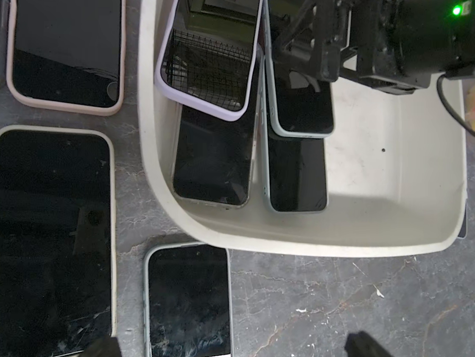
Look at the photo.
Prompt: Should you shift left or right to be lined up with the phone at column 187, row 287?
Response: Aligning the TCP with the phone at column 187, row 287 requires a shift to the left.

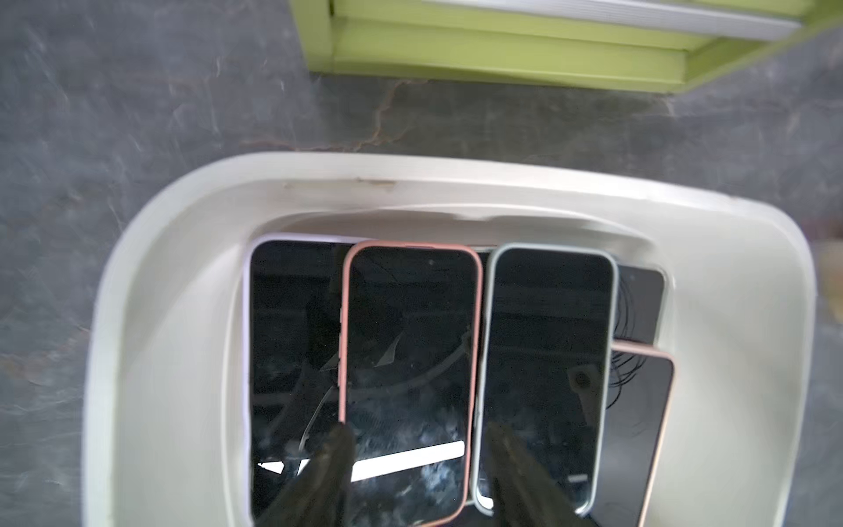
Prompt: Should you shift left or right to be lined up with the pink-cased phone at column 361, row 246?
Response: Aligning the TCP with the pink-cased phone at column 361, row 246 requires a shift to the left.

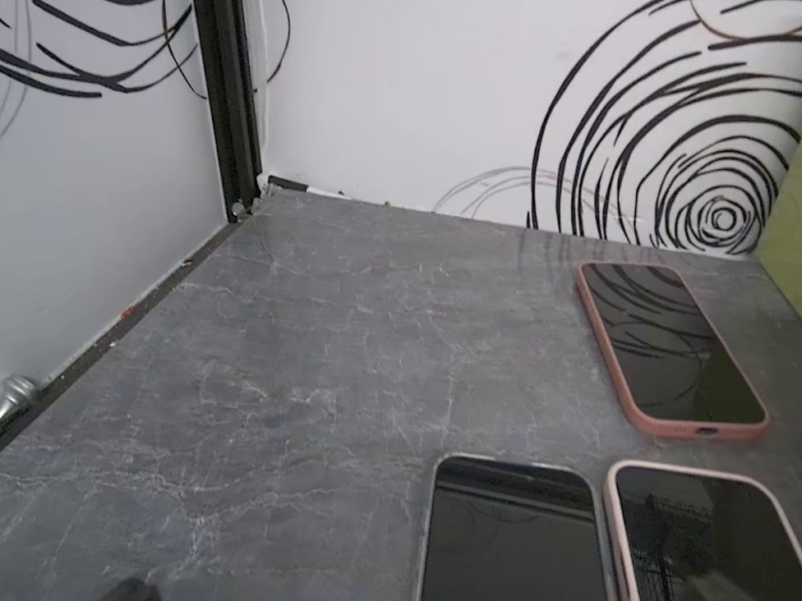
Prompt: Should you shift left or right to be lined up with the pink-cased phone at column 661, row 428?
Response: Aligning the TCP with the pink-cased phone at column 661, row 428 requires a shift to the right.

